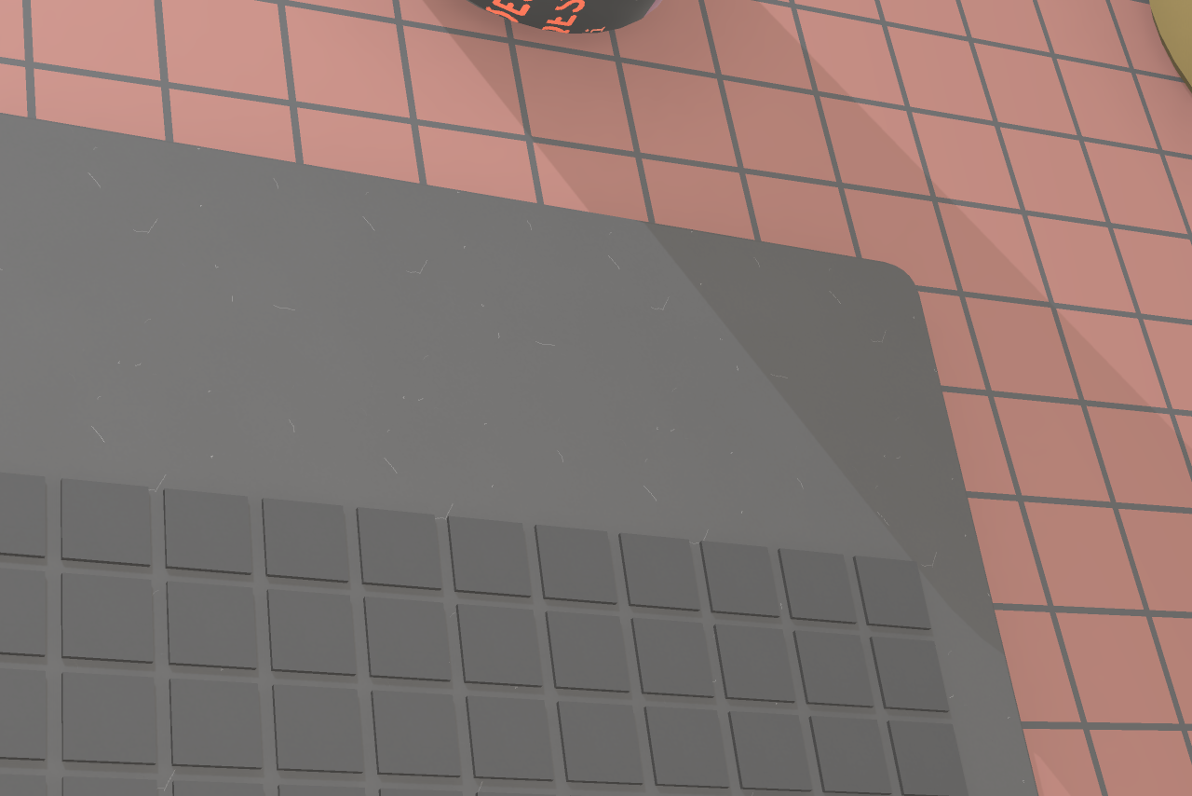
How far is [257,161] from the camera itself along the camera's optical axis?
1.467 ft

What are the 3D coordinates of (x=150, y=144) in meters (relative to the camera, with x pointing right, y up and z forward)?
(-0.091, 0.052, 0.437)

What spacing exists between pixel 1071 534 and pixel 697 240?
0.380ft

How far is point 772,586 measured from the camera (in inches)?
17.67

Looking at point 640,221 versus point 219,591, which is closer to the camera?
point 219,591

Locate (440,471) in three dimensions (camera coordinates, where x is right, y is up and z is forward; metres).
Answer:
(-0.031, -0.015, 0.428)

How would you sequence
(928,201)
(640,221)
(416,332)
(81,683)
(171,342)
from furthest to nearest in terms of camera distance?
1. (928,201)
2. (640,221)
3. (416,332)
4. (171,342)
5. (81,683)

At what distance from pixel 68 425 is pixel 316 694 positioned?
0.223 feet

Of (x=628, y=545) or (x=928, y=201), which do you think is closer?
(x=628, y=545)

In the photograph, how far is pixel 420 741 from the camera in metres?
0.39

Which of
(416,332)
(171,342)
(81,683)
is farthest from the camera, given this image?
(416,332)

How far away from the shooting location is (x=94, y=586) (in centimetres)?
38.1

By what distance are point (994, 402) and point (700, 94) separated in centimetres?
10.5

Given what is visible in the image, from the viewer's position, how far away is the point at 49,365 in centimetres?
40.1

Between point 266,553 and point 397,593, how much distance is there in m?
0.03

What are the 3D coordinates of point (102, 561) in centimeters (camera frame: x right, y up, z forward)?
(-8.9, -2.9, 38.5)

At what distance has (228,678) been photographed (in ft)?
1.26

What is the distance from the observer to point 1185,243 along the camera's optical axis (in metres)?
0.59

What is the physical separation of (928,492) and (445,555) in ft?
0.41

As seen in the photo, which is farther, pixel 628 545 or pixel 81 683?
pixel 628 545

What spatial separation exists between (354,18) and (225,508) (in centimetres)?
14.5

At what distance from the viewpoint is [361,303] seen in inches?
17.34

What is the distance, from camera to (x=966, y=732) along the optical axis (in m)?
0.45
